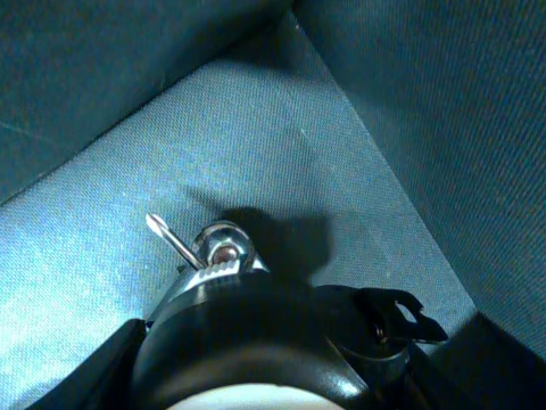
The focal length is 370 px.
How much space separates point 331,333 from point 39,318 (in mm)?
82

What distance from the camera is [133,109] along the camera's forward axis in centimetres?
9.9

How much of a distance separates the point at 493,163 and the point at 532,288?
43 mm

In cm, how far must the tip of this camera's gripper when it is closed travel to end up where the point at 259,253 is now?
2.8

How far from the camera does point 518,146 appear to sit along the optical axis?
0.247 feet

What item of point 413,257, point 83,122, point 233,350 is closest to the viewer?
point 233,350

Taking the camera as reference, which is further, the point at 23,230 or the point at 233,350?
the point at 23,230

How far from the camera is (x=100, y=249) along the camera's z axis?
0.103 metres

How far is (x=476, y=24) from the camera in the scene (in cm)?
6.6

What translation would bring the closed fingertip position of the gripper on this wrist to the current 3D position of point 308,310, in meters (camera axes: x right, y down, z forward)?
(0.011, -0.014, -0.023)

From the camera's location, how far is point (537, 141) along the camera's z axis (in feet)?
0.232

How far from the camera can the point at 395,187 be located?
0.127 meters

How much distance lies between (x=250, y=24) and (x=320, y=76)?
0.090 ft

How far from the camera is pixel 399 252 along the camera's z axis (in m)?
0.130

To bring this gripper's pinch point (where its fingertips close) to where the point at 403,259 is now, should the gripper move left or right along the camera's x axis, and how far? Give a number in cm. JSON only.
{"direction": "right", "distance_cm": 4.9}

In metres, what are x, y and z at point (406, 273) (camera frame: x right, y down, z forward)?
(0.047, 0.024, 0.131)

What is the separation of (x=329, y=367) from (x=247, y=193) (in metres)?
0.061

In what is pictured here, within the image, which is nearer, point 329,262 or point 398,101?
point 398,101

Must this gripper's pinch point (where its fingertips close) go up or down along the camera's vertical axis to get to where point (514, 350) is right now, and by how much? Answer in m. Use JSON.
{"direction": "down", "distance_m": 0.019}

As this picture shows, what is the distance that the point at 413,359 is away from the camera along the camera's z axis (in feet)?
0.231

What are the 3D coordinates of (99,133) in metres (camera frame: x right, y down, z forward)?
(-0.046, -0.019, 0.096)

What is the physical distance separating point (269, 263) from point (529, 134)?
7.5 cm

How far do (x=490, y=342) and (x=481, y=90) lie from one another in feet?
0.356

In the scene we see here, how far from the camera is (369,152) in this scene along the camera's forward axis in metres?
0.123

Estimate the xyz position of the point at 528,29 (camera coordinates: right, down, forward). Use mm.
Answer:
(40, -28, 59)

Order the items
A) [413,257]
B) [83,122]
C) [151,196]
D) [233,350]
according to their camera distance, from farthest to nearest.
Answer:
[413,257]
[151,196]
[83,122]
[233,350]

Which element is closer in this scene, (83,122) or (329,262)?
(83,122)
